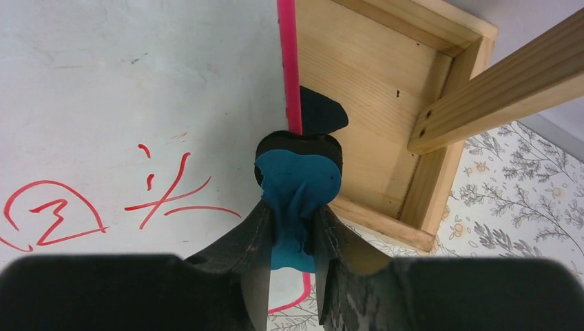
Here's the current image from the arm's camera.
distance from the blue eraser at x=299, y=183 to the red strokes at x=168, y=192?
61 millimeters
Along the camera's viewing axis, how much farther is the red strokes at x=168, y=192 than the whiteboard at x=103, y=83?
38 millimeters
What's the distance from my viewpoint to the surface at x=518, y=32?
290 millimeters
